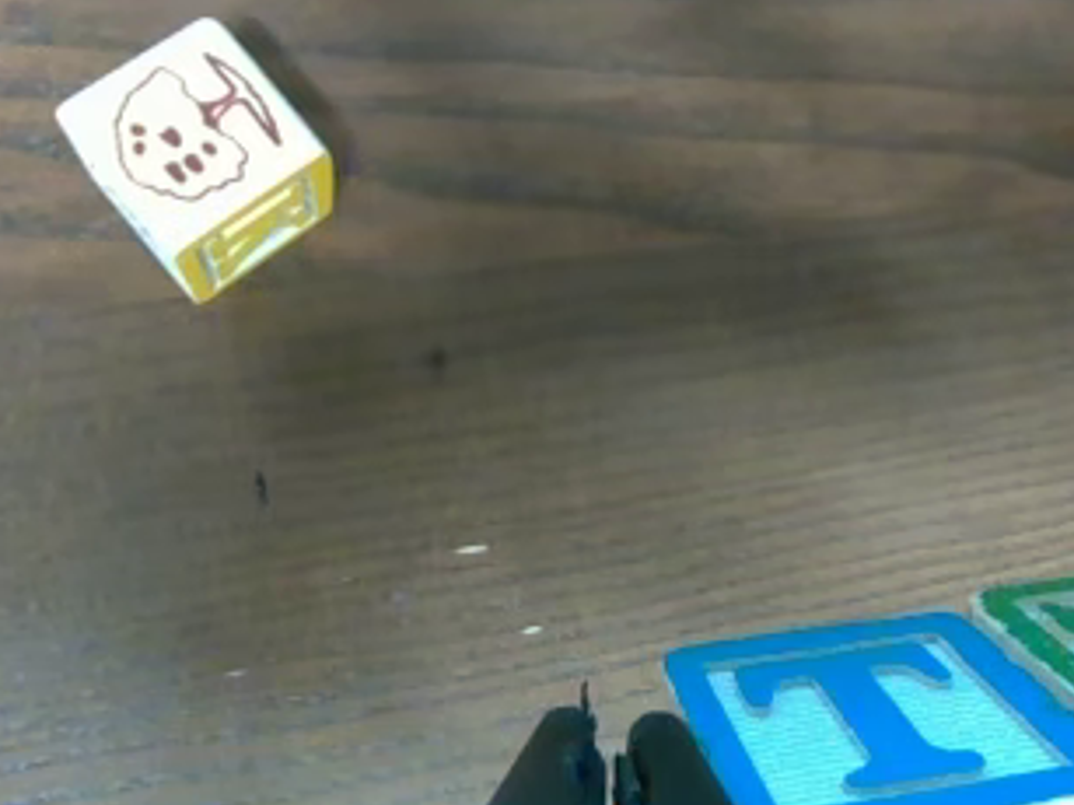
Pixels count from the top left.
Is the whitish block at pixel column 204, row 155 small enough across to fit a 5.7 cm opening?
A) No
B) Yes
B)
